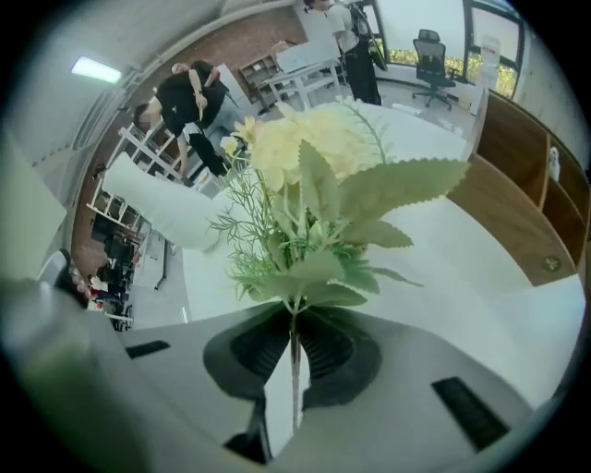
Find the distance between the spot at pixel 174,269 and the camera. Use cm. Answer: The camera is 166.7 centimeters from the spot at pixel 174,269.
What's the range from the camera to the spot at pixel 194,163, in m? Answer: The spot at pixel 194,163 sits about 2.745 meters away.
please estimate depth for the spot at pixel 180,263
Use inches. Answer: Estimated at 64.3 inches.
